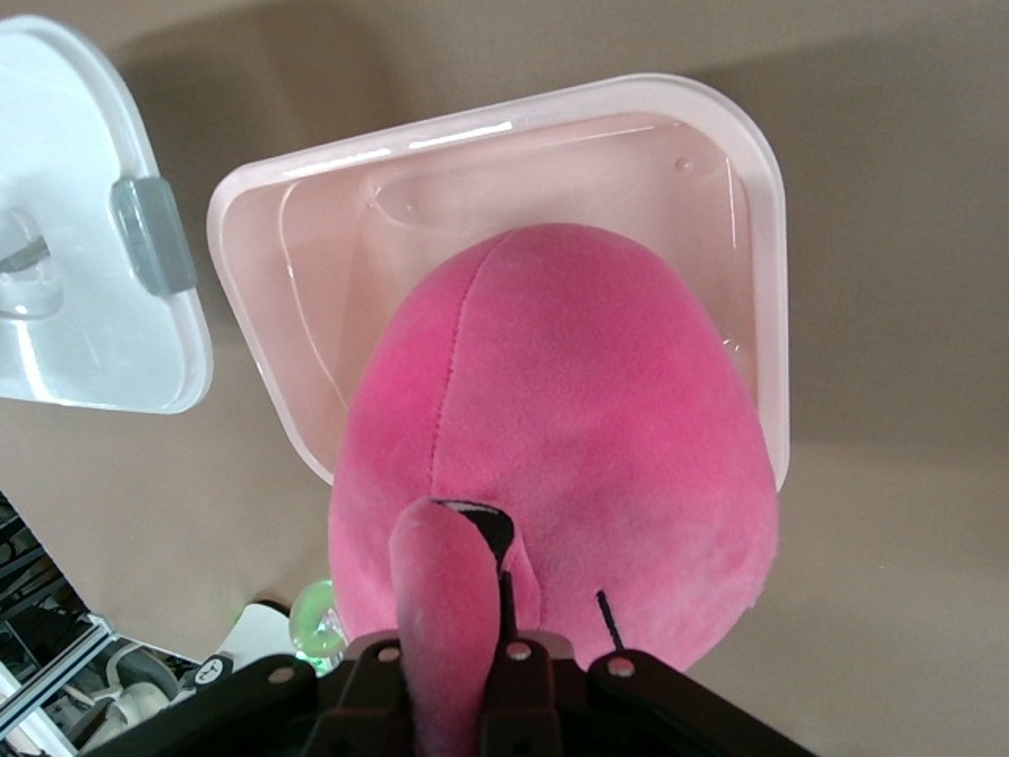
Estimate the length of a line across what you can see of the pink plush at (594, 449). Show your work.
Actual span ≈ 14.6 cm
Opposite edges: (332, 556), (744, 389)
Span in pixels = sqrt((744 - 332)^2 + (556 - 389)^2) = 445 px
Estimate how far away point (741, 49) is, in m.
0.332
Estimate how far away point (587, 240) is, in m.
0.222
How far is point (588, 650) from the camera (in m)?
0.162
